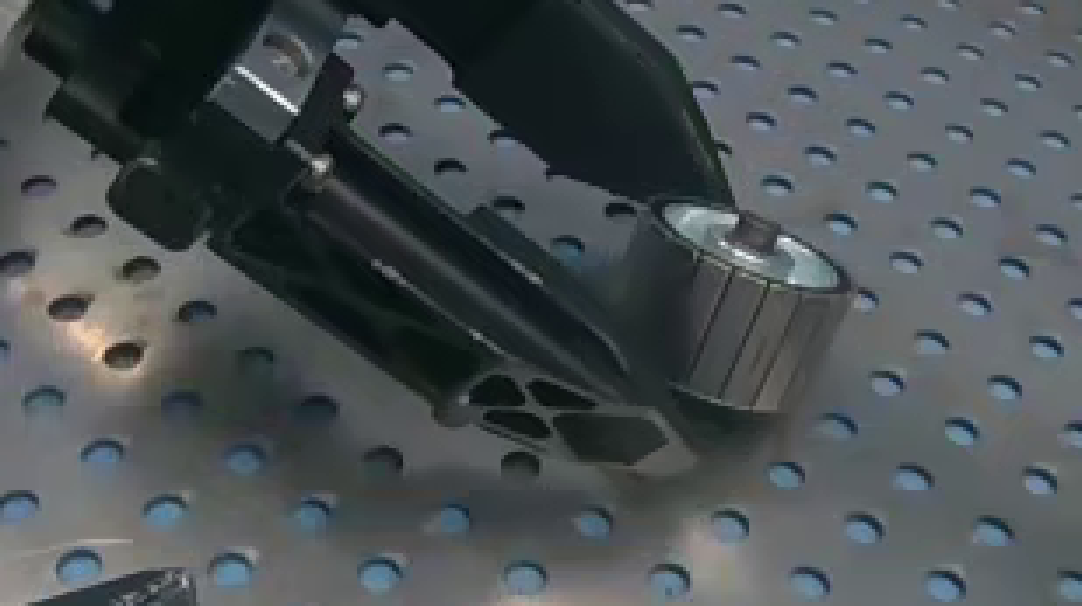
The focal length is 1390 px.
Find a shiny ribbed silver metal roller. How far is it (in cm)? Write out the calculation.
Position in the image: (740, 303)
Edge pixels: (627, 253), (821, 358)
Apparent size = sqrt((821 - 627)^2 + (358 - 253)^2) = 221 px
True size ≈ 3.7 cm
Distance from the camera = focal length * true size / apparent size = 1390 * 3.7 / 221 = 23.3 cm
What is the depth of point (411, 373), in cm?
21.2
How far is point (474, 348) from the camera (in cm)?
20.5
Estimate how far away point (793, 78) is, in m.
0.316
